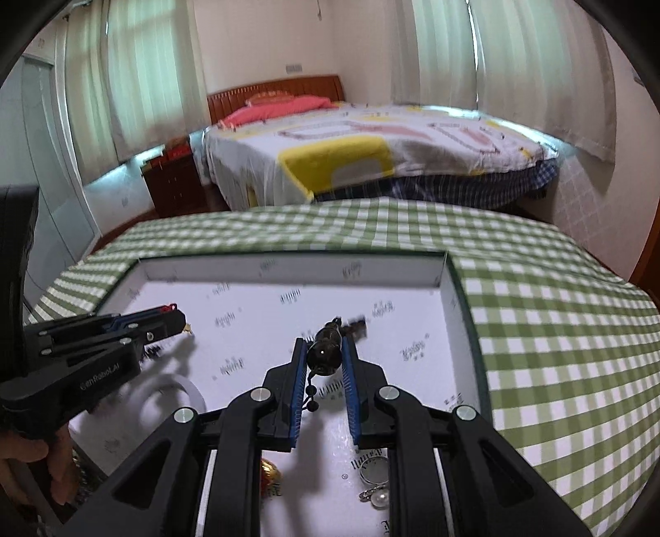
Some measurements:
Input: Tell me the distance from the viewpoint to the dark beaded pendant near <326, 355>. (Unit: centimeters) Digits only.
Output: 12.0
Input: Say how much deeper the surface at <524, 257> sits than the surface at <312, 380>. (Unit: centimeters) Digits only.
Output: 8.8
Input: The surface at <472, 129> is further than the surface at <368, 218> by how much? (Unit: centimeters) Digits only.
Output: 38.2
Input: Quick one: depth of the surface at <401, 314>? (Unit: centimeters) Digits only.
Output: 18.3
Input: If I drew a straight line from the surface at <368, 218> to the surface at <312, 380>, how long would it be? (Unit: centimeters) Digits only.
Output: 25.0
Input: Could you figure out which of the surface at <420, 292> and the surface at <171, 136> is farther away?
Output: surface at <171, 136>
